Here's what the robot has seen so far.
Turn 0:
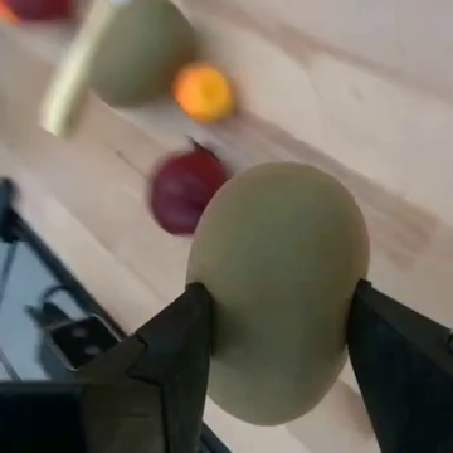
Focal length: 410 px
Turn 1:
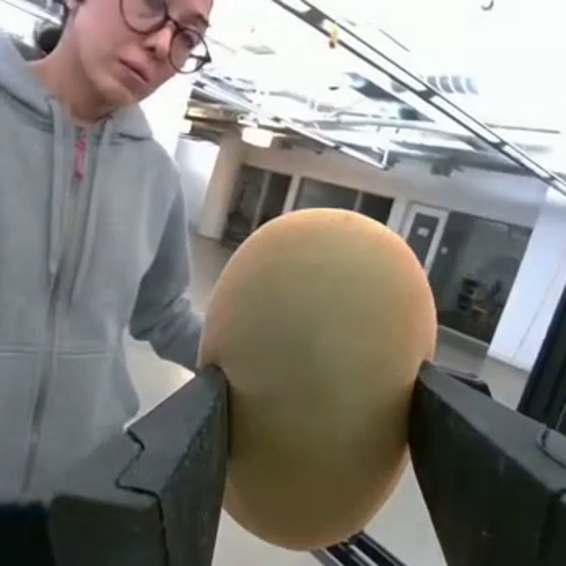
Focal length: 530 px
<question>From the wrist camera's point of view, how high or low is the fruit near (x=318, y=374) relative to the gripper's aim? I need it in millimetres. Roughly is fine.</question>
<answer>9 up</answer>
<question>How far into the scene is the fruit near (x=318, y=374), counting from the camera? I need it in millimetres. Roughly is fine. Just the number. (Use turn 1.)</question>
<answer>95</answer>
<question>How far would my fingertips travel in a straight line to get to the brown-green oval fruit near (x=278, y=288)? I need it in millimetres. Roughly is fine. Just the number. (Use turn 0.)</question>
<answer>17</answer>
